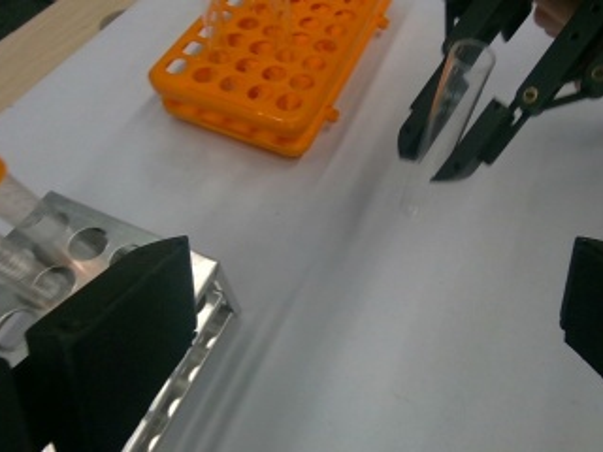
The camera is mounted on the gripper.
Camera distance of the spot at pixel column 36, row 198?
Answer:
Around 0.198 m
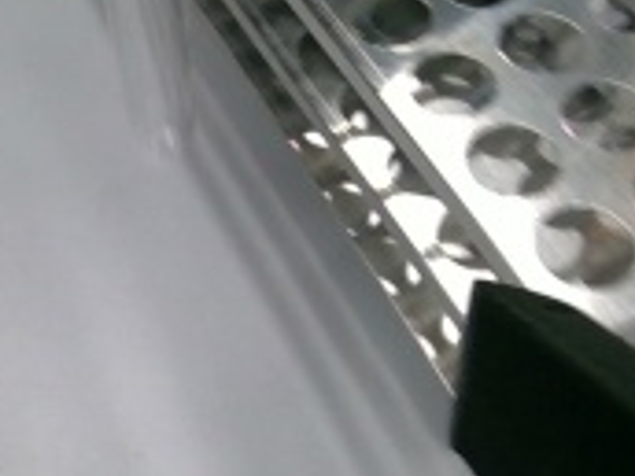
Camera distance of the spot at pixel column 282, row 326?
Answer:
Around 0.237 m
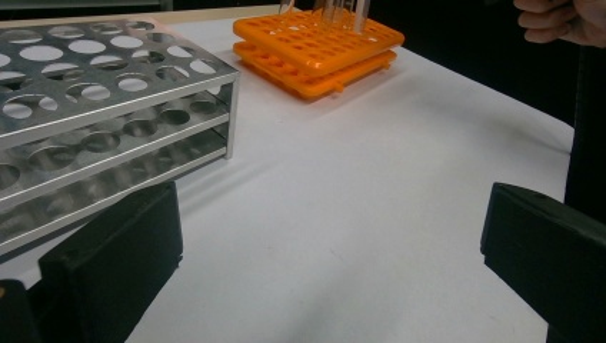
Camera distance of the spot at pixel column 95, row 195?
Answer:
Around 0.175 m
